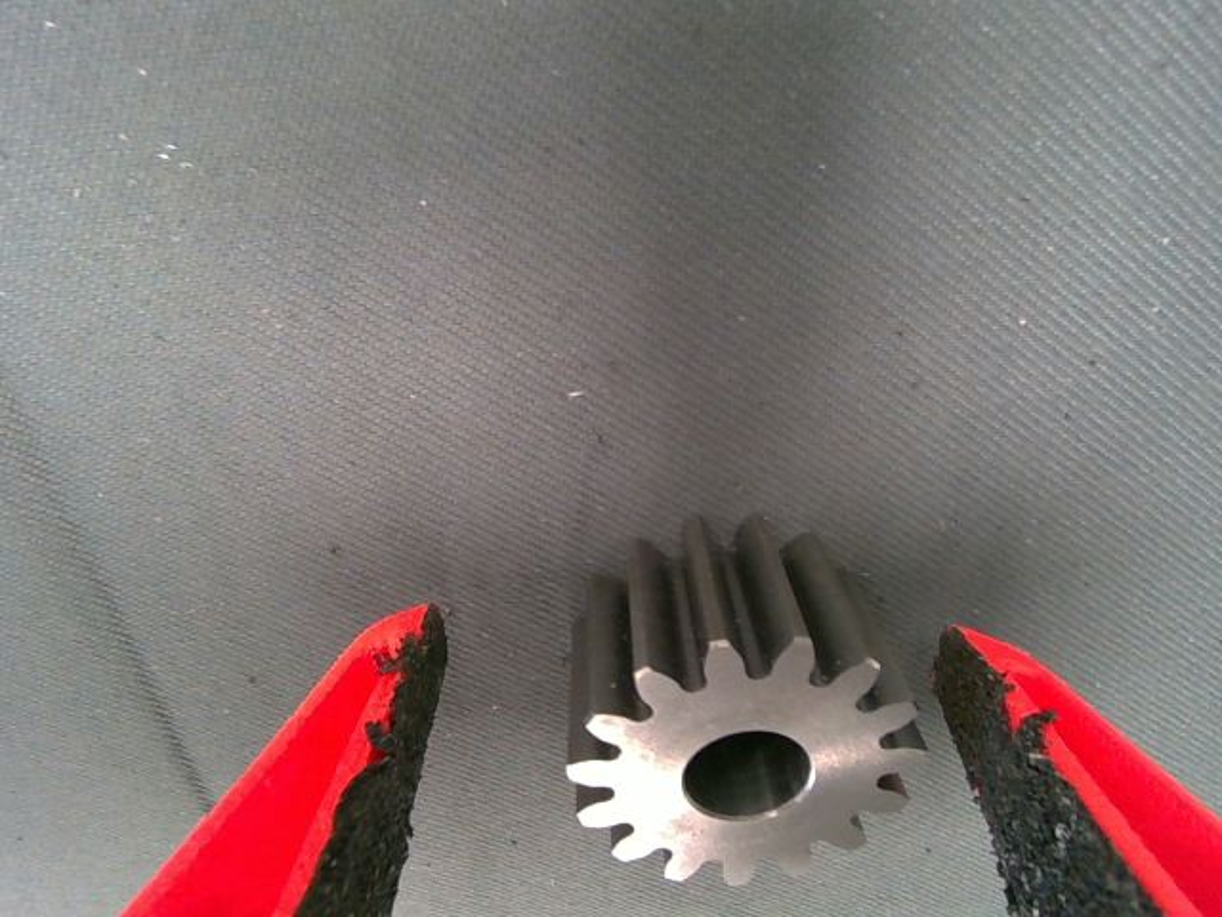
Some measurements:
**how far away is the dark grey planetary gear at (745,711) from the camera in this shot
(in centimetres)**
8.0 cm

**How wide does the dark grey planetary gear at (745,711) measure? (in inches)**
1.5 in

